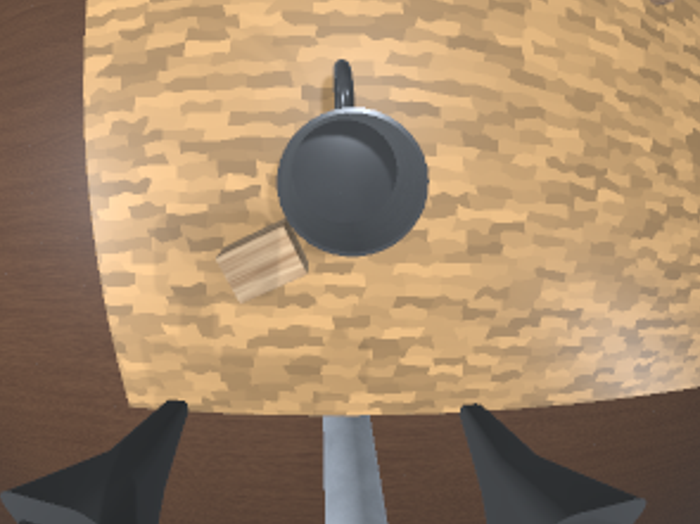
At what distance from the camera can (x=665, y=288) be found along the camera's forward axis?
15.00 inches

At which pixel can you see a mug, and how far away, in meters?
(352, 176), 0.322 meters

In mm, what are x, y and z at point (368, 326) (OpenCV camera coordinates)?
(17, 58, 367)

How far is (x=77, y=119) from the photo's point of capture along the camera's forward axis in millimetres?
1112

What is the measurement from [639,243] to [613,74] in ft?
0.577

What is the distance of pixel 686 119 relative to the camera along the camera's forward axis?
32.2 cm

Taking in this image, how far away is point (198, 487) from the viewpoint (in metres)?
1.612

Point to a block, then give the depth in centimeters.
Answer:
(264, 262), 30.7 centimeters

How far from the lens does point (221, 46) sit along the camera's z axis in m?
0.286

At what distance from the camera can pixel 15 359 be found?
1348mm

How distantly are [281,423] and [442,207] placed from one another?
1.410 m

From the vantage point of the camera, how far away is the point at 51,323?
131.6cm

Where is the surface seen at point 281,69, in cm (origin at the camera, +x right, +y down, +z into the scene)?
(-5.2, -15.3, 29.6)

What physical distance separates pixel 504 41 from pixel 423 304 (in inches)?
9.73

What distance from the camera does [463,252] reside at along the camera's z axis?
0.352m
